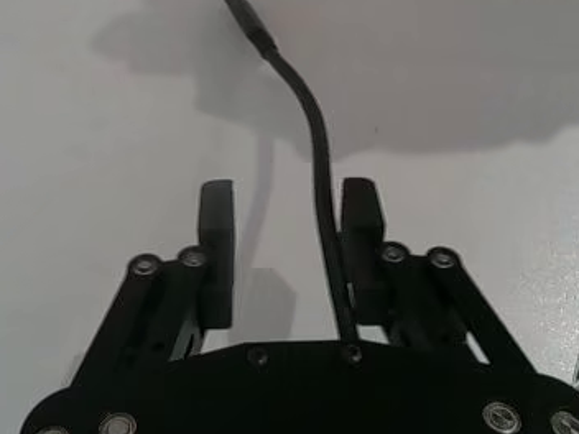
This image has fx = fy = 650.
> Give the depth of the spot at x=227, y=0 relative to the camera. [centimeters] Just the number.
25.8
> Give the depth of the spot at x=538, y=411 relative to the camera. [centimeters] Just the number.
11.0
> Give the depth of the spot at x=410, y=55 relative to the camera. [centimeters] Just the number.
25.4
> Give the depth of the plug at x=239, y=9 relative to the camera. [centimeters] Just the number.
25.4
